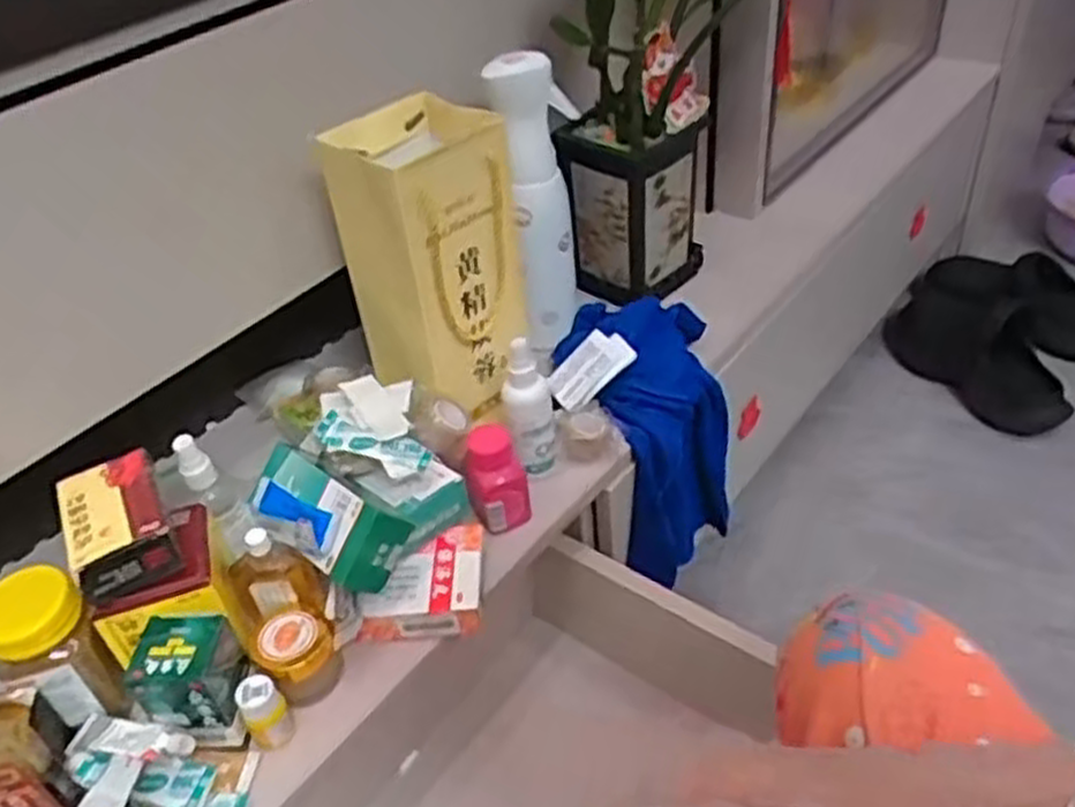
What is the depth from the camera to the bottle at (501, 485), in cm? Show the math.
Edges: (484, 423), (507, 531)
Physical size across the line of sight ≈ 8.7 cm
Size in pixels = √((507 − 484)² + (531 − 423)²) = 110 px
Focal length ≈ 910 px
Distance from the camera = focal length × physical size ÷ size in pixels = 910 × 8.7 ÷ 110 = 72.0 cm
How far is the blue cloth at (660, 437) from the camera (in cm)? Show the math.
Edges: (589, 303), (684, 565)
Physical size across the line of sight ≈ 26.9 cm
Size in pixels = √((684 − 589)² + (565 − 303)²) = 279 px
Distance from the camera = focal length × physical size ÷ size in pixels = 910 × 26.9 ÷ 279 = 87.7 cm
